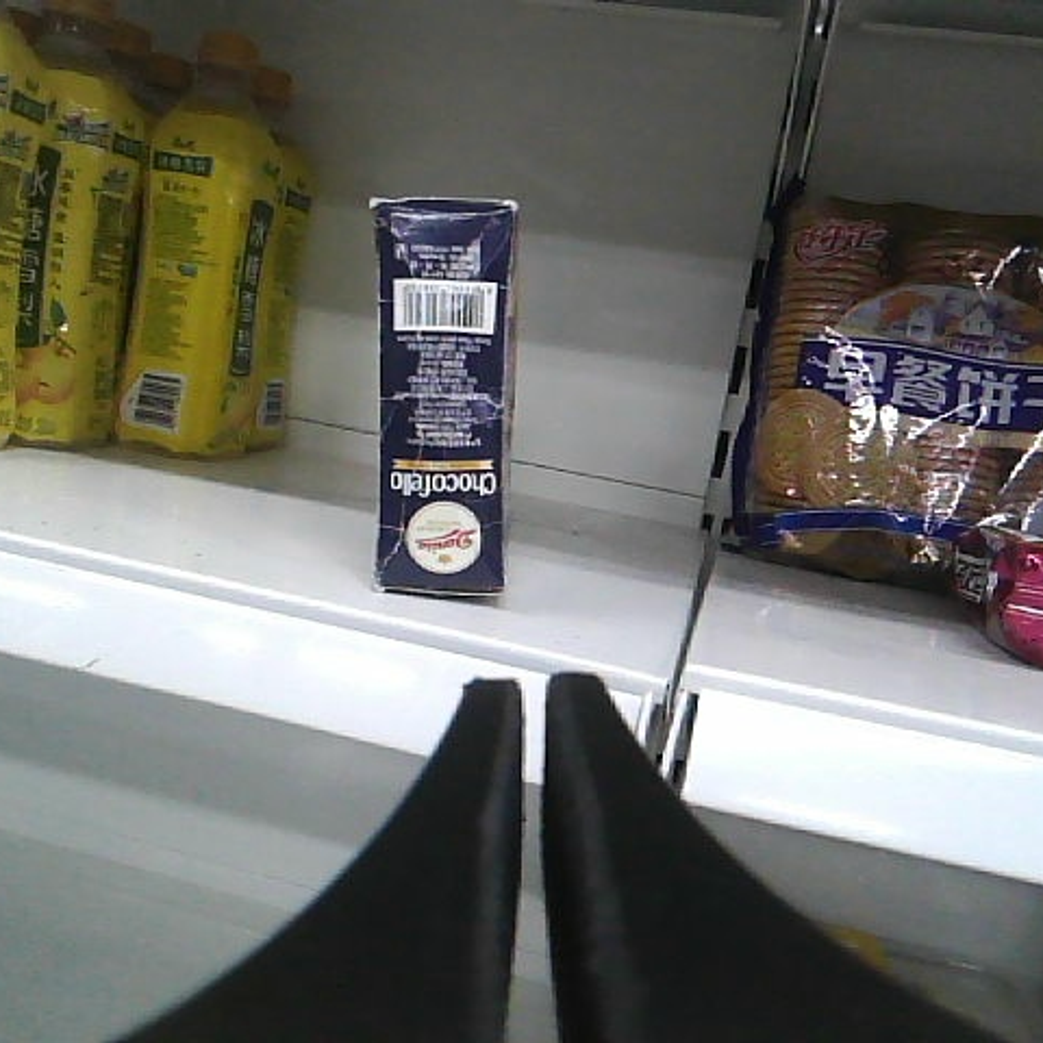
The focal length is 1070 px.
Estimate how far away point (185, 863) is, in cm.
71.7
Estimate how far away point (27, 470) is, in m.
0.44
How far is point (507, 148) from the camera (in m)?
0.62
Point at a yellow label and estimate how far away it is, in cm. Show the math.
Location: (85, 183)
Edges: (57, 445), (95, 77)
Size in the image = √((95 - 57)² + (445 - 77)²) = 370 px
True size ≈ 16.8 cm
Depth = focal length · true size / size in the image = 1070 · 16.8 / 370 = 48.6 cm
